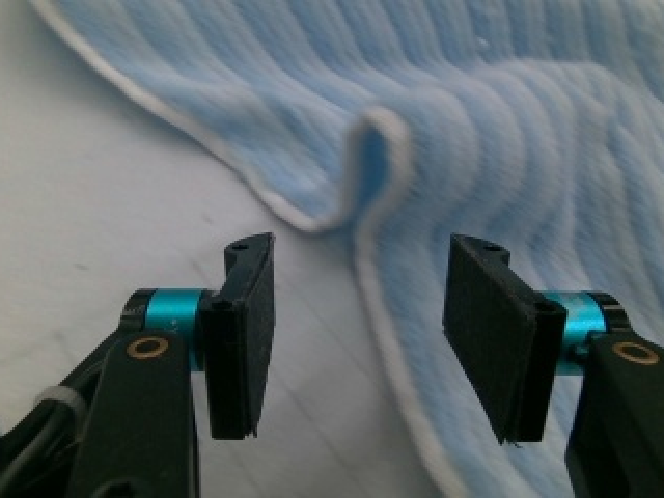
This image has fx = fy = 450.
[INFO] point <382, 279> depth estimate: 13.2 centimeters
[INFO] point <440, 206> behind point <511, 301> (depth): 6.9 centimeters
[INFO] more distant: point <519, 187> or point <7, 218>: Point <519, 187>
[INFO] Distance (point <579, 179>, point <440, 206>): 7.6 centimeters
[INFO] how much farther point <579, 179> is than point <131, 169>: 3.5 centimeters
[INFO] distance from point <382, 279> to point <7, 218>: 11.2 centimeters
